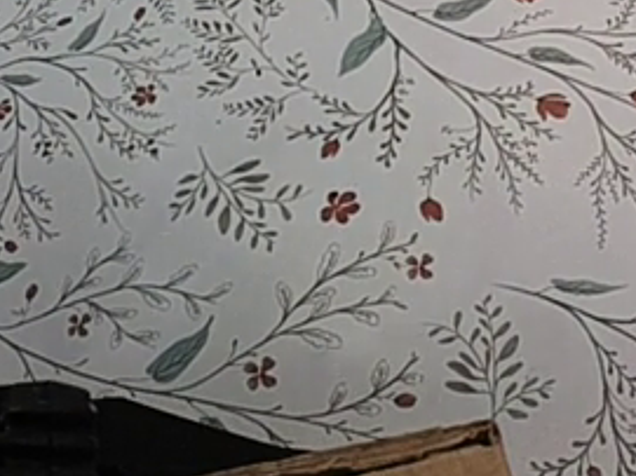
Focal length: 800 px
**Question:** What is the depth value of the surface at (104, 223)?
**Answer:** 36.4 cm

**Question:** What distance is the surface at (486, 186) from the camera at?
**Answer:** 33.1 cm

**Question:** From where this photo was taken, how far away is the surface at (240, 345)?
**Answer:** 31.9 cm

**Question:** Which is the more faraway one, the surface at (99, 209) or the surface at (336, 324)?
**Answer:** The surface at (99, 209)

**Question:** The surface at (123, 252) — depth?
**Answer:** 35.3 cm

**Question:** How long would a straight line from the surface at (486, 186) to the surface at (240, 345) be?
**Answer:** 12.1 cm

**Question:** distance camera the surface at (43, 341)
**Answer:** 33.8 cm

